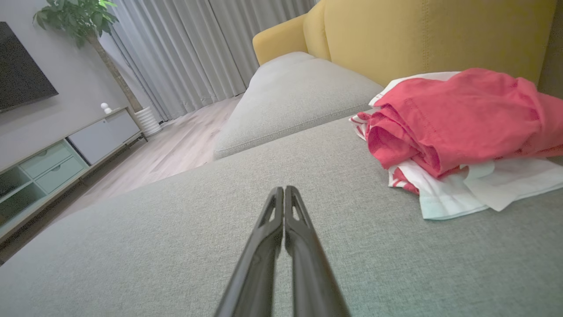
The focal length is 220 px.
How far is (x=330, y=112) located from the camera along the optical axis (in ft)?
1.86

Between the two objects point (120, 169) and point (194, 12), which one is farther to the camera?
point (194, 12)

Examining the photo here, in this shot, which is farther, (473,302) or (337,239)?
(337,239)

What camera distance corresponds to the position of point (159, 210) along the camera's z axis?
32.8cm

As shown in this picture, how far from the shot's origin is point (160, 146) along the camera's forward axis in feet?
7.80

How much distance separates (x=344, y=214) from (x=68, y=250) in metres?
0.42

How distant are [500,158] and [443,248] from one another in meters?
0.11

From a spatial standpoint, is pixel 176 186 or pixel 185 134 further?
pixel 185 134

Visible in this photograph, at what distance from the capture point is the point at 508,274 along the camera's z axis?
0.13 metres

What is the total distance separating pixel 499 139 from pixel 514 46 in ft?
1.65

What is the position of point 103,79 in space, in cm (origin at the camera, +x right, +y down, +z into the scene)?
(-232.4, -124.9, 272.8)

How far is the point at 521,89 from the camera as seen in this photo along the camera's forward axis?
194mm

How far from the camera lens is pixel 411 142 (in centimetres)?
19.4

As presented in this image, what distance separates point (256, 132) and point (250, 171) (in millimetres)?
300

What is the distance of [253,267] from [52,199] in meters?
2.40

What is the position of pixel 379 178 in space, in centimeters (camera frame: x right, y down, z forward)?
(10.3, 0.3, 23.0)

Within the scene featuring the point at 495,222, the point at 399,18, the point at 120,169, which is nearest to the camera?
the point at 495,222

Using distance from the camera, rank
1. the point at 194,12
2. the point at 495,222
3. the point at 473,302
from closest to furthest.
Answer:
the point at 473,302 → the point at 495,222 → the point at 194,12

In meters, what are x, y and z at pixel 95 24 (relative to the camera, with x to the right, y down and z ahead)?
(-2.121, -1.726, 2.338)

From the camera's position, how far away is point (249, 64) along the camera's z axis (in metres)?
3.33

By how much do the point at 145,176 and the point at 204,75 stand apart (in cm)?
231.9

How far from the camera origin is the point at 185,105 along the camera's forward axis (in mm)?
3646

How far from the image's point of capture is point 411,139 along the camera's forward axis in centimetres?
19.4
